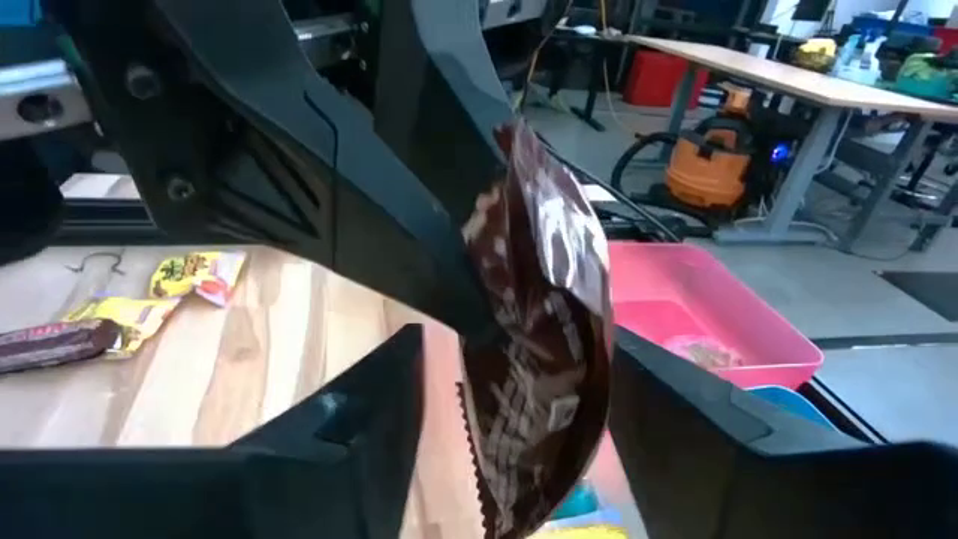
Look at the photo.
Which of the dark brown candy bar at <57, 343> or the yellow packet at <204, 271> could be slid left, as the camera sees it, without getting any closer to the other? the dark brown candy bar
Does nudging the dark brown candy bar on its right side, as the camera sees it, move it closer or farther, relative to the yellow packet at <204, 271>? farther
